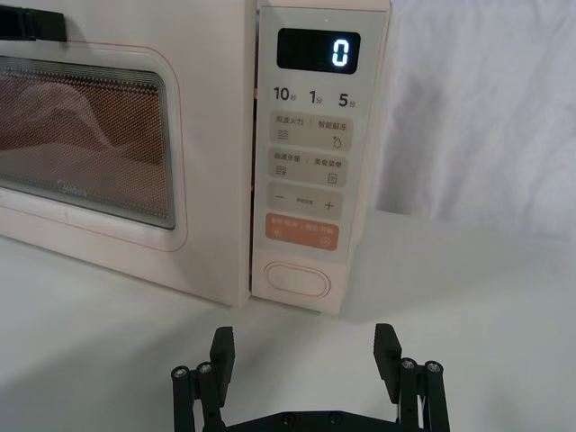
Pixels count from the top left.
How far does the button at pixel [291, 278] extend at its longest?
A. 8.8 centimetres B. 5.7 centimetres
B
